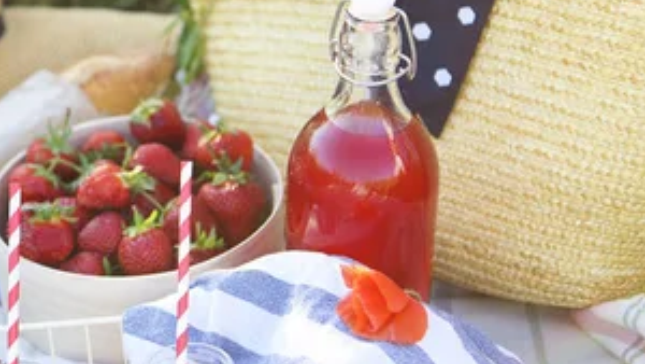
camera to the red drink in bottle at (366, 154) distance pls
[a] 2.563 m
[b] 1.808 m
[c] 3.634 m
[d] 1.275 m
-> d
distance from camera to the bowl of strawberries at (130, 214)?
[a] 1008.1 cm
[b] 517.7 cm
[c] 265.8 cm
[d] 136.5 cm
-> d
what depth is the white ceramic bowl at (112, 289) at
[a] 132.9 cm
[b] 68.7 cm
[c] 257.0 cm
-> a
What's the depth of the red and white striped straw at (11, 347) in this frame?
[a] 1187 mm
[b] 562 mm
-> a
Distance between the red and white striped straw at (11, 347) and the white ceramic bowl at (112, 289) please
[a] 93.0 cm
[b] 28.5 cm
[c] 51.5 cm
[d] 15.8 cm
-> d
